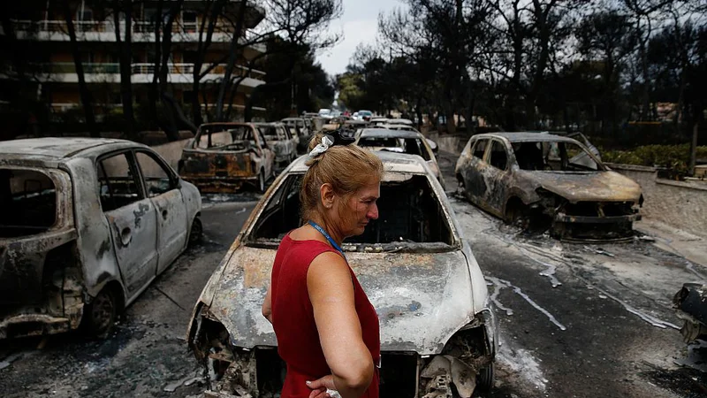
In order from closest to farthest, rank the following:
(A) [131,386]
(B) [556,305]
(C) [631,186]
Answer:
(A) [131,386] < (B) [556,305] < (C) [631,186]

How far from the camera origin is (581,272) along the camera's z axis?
241 inches

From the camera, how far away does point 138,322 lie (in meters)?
4.48

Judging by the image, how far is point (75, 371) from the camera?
364 cm

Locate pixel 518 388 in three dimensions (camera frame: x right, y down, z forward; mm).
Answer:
(1159, 1333, 3436)

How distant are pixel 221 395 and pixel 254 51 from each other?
4437cm

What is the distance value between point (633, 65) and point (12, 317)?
36613 millimetres

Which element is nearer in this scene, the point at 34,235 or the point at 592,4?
the point at 34,235

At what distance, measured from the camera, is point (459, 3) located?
22094mm

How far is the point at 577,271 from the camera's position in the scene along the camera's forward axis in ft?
20.2

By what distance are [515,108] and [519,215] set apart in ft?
57.5

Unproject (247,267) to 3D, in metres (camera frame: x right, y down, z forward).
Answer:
(-0.69, 0.45, 3.18)

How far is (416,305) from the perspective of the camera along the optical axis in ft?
9.11

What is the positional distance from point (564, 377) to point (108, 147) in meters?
4.46

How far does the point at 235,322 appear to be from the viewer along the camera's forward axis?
269 cm

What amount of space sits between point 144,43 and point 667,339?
26.2 meters

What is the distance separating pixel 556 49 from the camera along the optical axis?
2173 centimetres

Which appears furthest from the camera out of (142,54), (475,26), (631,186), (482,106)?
(142,54)

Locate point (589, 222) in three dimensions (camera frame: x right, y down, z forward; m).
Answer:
(3.49, 0.35, 7.21)

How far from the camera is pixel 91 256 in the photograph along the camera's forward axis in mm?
3920

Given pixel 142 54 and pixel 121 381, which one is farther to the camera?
pixel 142 54

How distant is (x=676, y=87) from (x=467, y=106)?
9.35 m

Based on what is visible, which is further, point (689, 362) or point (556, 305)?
point (556, 305)
